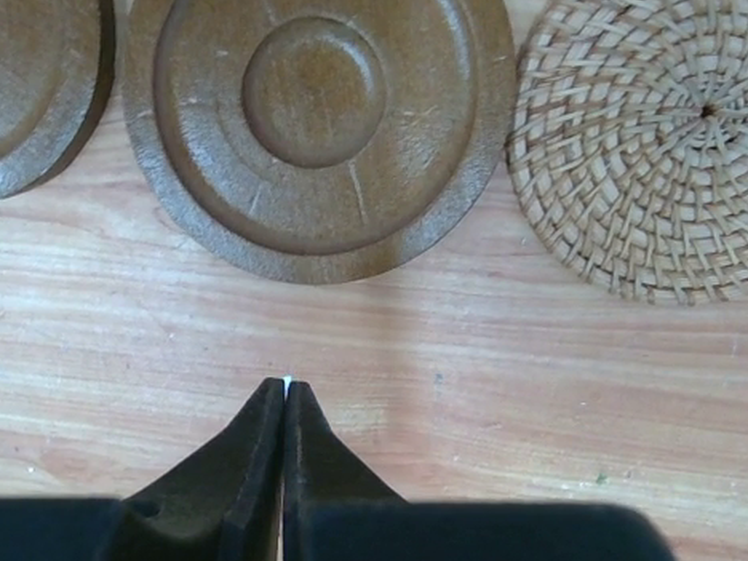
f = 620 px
* **distance camera to the dark brown coaster at (322, 80) (millimeters):** 173
* **end effector lateral offset to the dark brown coaster at (322, 80) (millimeters; positive means right):** 9
